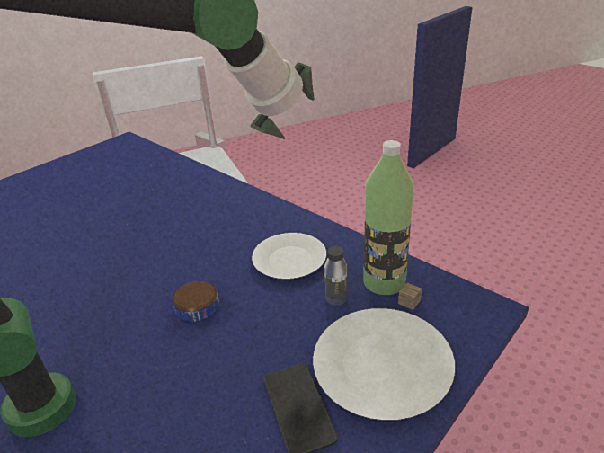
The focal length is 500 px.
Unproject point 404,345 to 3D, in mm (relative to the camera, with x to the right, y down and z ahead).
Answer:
(184, 213, 890)

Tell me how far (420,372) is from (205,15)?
0.630 meters

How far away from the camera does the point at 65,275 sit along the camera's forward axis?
1118 mm

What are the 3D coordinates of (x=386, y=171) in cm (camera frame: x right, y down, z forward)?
(14.7, -9.6, 87.2)

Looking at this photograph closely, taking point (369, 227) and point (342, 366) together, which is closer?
point (342, 366)

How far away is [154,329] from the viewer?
969 mm

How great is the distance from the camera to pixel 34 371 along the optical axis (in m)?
0.768

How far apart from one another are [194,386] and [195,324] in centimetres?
14.5

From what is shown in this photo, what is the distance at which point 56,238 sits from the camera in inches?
48.64

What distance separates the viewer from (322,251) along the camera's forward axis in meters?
1.113

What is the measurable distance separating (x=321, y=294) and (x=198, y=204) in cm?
47.8

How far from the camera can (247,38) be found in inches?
24.63

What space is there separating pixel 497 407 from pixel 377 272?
94.6cm

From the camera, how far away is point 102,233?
1244 mm

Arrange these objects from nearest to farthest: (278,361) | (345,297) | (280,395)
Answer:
1. (280,395)
2. (278,361)
3. (345,297)

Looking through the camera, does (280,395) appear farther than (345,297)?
No

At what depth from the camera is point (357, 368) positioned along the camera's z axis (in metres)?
0.855

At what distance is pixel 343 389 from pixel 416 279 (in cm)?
32.0

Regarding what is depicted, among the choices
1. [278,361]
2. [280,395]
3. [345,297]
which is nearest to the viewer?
[280,395]

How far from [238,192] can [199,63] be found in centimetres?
92.5

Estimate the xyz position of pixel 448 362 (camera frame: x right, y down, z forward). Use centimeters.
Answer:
(24.8, 23.0, 83.6)

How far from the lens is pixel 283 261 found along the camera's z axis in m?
1.109
